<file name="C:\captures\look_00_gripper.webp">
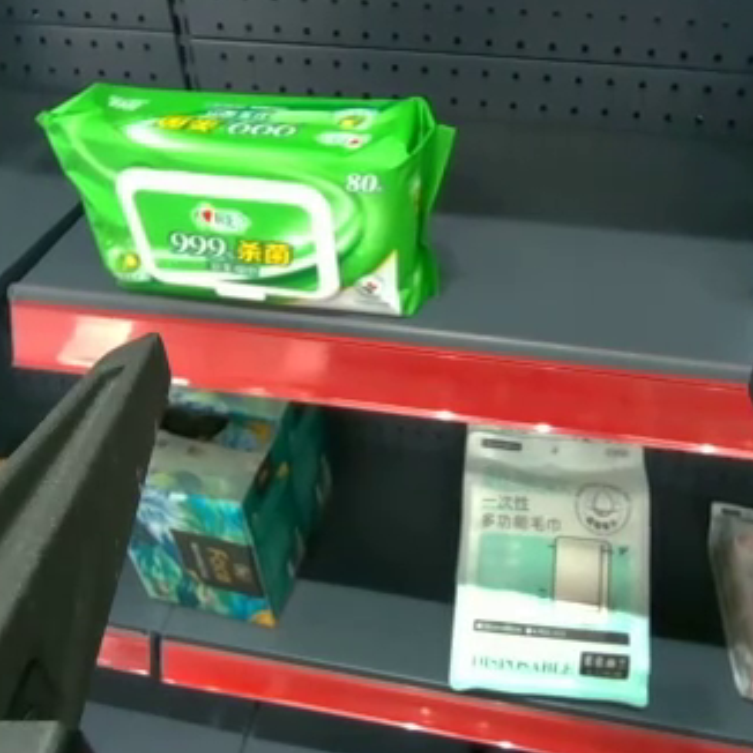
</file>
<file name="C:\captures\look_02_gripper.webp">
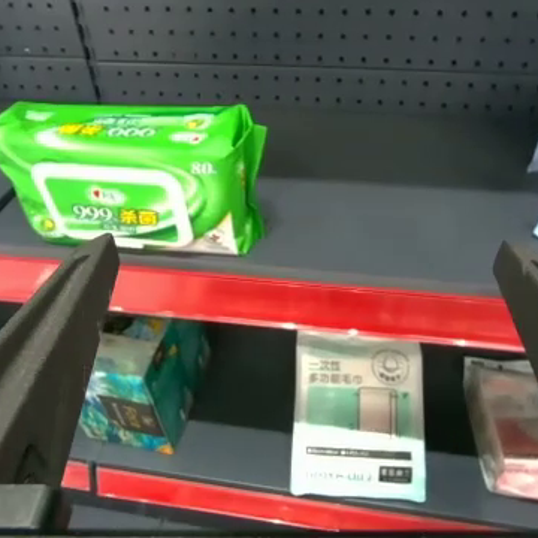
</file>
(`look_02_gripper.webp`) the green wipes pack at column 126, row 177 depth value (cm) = 34.6
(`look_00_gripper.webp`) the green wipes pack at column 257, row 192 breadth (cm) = 10.9
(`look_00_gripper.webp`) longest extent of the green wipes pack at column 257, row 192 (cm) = 19.3
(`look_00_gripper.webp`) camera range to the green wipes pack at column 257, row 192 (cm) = 37.5
